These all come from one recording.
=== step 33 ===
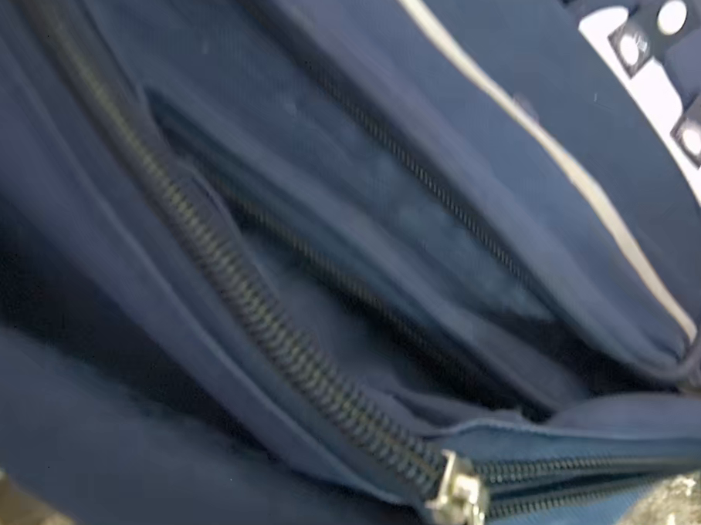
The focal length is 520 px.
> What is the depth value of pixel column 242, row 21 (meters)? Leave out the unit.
0.149
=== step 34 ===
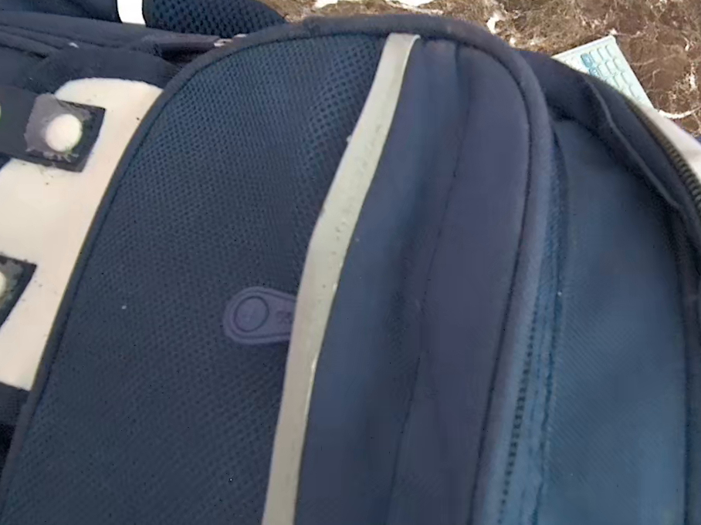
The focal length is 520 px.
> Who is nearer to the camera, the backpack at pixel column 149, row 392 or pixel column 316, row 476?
pixel column 316, row 476
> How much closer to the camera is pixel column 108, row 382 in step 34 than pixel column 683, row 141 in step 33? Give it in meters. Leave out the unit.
0.110
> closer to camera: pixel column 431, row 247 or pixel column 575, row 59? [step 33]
pixel column 431, row 247
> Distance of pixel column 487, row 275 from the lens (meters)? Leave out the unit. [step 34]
0.098
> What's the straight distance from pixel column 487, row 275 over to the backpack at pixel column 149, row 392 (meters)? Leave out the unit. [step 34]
0.101
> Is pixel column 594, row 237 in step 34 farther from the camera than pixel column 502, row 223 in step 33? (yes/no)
no
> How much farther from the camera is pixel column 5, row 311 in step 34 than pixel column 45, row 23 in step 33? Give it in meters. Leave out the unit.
0.071
